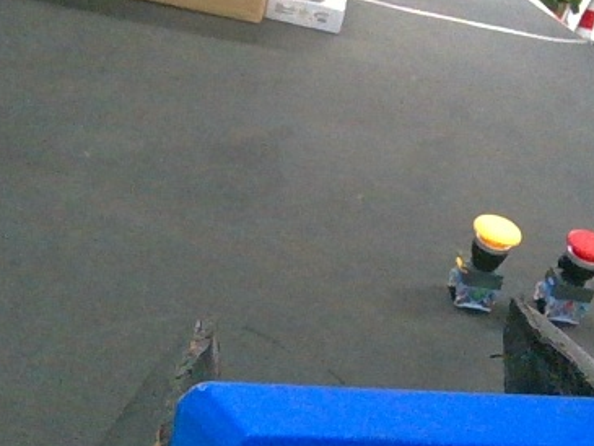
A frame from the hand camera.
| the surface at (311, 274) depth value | 56.3 cm |
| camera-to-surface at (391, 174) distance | 75.3 cm |
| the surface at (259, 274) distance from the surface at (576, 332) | 27.4 cm |
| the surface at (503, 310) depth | 56.9 cm |
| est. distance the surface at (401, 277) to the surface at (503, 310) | 9.1 cm |
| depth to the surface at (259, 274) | 55.1 cm |
